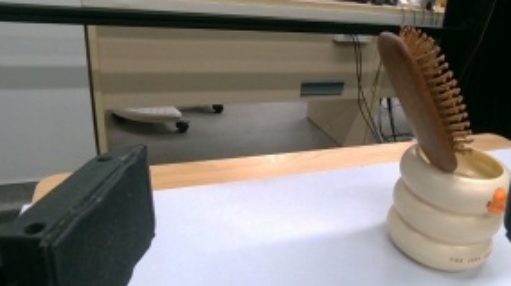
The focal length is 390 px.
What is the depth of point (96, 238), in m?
0.069
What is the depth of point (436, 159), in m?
0.331
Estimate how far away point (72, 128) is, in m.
1.335
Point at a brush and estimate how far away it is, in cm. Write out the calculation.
Position in the image: (425, 85)
Edges: (401, 30), (456, 158)
Size in the image = sqrt((456 - 401)^2 + (158 - 30)^2) = 139 px
Real size: about 11.4 cm
Distance from the camera = focal length * real size / size in the image = 390 * 11.4 / 139 = 32.0 cm
